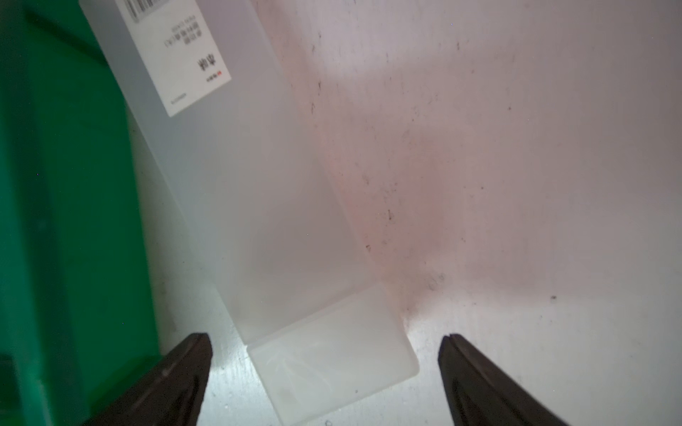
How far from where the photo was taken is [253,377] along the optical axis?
5.55 inches

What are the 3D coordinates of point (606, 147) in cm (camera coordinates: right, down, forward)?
(13.6, -3.0, 11.9)

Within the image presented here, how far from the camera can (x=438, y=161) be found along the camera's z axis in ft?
0.41

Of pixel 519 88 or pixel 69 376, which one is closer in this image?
pixel 69 376

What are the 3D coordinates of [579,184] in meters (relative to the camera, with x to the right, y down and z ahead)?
(0.125, -0.014, 0.121)

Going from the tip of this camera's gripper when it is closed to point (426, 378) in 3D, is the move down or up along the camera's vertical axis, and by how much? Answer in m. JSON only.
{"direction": "down", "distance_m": 0.036}

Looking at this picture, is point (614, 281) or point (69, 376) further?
point (614, 281)

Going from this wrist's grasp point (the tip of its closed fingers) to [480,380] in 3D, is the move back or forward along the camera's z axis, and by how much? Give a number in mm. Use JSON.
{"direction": "back", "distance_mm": 20}

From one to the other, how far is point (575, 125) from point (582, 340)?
104 mm

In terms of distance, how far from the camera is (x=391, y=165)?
0.418 ft

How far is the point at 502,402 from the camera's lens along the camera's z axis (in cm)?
6.9

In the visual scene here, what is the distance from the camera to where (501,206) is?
0.12m

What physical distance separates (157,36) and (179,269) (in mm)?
108

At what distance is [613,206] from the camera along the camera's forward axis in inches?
4.73

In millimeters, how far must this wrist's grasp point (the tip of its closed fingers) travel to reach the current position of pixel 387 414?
77

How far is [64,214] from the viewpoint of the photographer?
9.7 centimetres

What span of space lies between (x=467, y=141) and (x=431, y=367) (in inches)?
4.57

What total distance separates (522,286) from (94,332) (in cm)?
20.6

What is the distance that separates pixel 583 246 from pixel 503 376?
3.74 inches

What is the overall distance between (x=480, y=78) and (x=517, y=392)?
12.6cm

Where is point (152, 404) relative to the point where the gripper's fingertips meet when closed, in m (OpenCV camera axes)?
(-0.048, -0.004, -0.033)

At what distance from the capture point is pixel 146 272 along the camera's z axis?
13.4cm

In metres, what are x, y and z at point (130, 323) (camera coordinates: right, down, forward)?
(-0.103, 0.053, 0.121)

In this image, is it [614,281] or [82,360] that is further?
[614,281]

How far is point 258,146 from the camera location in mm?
115
